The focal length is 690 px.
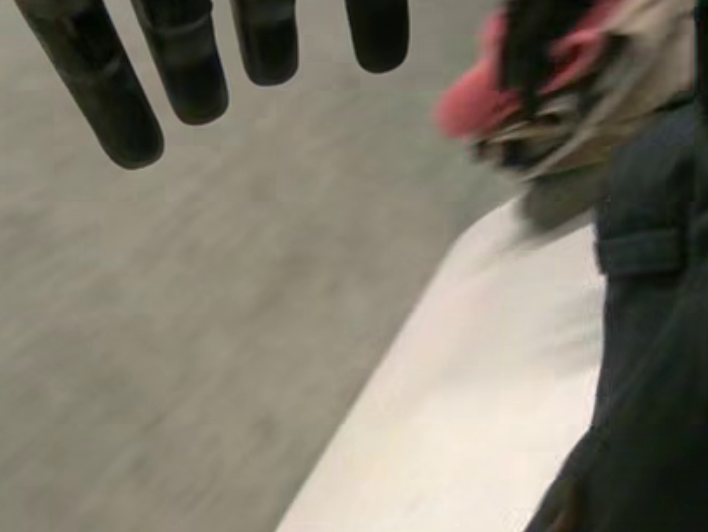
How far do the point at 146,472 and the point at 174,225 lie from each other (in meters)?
0.275

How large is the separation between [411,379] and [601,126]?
30.6 centimetres

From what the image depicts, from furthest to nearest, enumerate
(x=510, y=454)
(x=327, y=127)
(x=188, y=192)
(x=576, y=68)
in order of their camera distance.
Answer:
(x=327, y=127) > (x=188, y=192) > (x=576, y=68) > (x=510, y=454)

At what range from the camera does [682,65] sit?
563 millimetres

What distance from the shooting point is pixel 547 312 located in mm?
547

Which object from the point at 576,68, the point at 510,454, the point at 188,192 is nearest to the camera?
the point at 510,454

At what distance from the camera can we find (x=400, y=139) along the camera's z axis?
1.048 m

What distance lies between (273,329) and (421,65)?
57.3cm

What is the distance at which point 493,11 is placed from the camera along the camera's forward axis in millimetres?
1333

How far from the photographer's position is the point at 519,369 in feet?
1.680

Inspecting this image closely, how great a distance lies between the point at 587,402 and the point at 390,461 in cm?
22.4

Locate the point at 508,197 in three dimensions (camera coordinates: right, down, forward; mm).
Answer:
(260, -115, 1138)

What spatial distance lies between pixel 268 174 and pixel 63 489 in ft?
1.449

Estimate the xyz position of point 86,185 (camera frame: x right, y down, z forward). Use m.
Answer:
(-0.286, -0.086, 0.749)

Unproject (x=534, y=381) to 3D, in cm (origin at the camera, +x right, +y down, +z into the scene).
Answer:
(12.9, 8.3, 47.9)

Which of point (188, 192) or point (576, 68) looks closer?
point (576, 68)

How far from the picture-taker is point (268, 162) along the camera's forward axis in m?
0.892

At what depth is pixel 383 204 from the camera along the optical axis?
97.5 centimetres

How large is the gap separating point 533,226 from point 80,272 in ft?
1.551

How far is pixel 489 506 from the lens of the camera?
411 millimetres

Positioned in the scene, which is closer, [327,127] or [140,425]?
[140,425]

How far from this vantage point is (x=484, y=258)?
0.804 meters

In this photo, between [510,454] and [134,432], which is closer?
[510,454]
